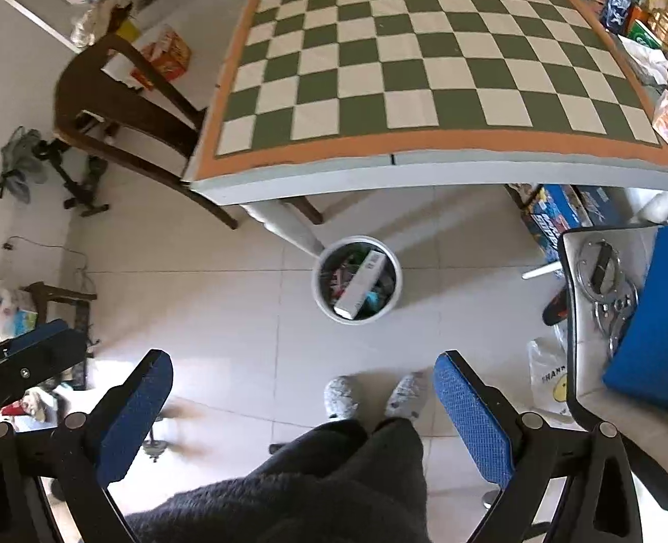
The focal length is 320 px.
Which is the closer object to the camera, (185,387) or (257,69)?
(257,69)

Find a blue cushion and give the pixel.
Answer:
[663, 314]

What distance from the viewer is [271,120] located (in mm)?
478

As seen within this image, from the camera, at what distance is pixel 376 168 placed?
0.423 m

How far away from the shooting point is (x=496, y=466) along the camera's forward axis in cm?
7.4

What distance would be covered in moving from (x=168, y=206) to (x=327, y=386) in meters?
1.173

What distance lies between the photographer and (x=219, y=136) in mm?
501

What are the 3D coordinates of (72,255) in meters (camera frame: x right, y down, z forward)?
(-1.816, -0.101, 1.624)

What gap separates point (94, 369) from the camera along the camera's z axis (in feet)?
4.489

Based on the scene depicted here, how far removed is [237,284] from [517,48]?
3.930 ft

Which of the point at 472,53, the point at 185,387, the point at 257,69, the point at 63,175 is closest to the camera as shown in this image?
the point at 472,53

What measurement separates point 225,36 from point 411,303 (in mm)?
2217

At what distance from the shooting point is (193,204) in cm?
136.8

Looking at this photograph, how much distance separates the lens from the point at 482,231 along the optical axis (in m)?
1.018

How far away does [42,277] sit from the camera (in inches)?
56.89

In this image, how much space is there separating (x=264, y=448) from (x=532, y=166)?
1208mm

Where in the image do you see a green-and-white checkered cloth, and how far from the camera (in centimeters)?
(407, 43), 44.8 centimeters

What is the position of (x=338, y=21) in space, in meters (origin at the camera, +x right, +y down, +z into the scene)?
(0.026, -0.520, 0.503)

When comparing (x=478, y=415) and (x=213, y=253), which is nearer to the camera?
(x=478, y=415)

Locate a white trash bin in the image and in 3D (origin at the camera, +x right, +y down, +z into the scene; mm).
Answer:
(318,281), at (-42, 28, 868)

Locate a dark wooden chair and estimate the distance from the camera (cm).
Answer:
[126, 110], 69.9 cm
